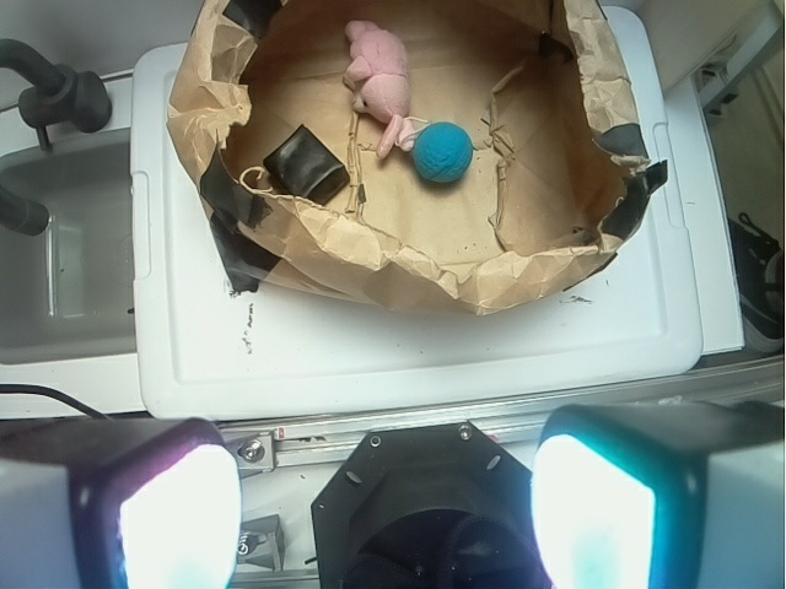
Before I do anything, I need to know how wide the blue ball @ (x=443, y=146) is.
A) 23 mm B) 13 mm C) 40 mm D) 71 mm
Answer: C)
Looking at this photo, what's the depth of the pink plush toy @ (x=377, y=73)?
A) 273 mm B) 156 mm C) 89 mm D) 478 mm
Answer: A)
